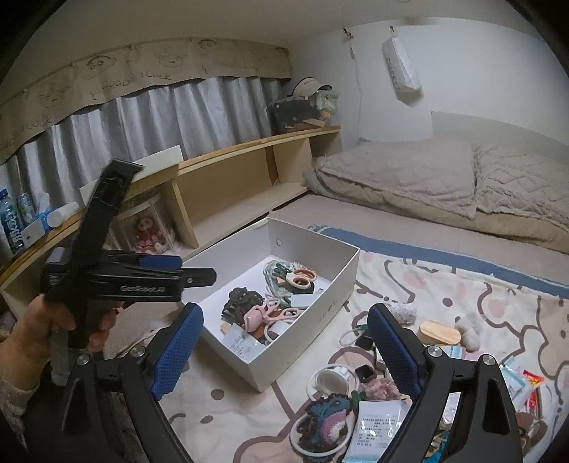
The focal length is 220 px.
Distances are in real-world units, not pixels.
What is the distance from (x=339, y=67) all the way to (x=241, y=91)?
1.920 ft

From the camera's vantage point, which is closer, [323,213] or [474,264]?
[474,264]

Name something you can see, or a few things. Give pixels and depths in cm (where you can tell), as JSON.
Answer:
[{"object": "sachet", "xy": [375, 427]}, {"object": "crocheted coaster", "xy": [325, 417], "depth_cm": 21.2}, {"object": "white charger", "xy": [329, 381], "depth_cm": 27.3}, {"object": "wooden shelf", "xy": [228, 185], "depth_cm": 100.3}]

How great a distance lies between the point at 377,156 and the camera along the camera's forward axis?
85.6 centimetres

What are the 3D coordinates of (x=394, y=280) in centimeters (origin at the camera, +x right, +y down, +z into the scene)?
(24.7, 8.1, 45.8)

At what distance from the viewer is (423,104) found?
30.69 inches

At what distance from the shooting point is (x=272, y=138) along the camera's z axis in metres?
0.81

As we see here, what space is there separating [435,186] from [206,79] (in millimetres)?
1113

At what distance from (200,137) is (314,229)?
0.68m

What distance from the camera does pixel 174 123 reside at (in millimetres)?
778

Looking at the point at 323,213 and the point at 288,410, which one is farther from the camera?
the point at 323,213

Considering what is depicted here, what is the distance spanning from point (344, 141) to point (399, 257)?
95.5 cm

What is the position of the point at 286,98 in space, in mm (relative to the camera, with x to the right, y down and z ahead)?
(1, -834, 1053)

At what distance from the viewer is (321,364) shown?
12.89 inches

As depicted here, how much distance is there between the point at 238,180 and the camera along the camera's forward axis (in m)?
1.04

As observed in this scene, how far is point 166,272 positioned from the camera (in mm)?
163

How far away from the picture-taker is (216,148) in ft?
3.07

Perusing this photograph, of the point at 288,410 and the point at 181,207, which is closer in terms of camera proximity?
the point at 288,410
